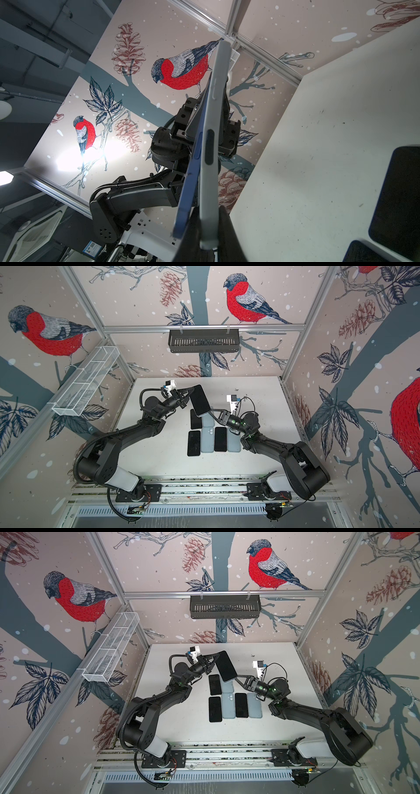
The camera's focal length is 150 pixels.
| depth at pixel (251, 33) | 26.7 in. |
| range to pixel (141, 181) | 13.5 in. |
| range to pixel (313, 13) | 18.3 in. |
| distance from pixel (351, 196) to pixel (248, 239) | 12.5 in. |
| lens-to-pixel (248, 239) distance | 18.4 in. |
| pixel (326, 204) distance to camera | 12.0 in. |
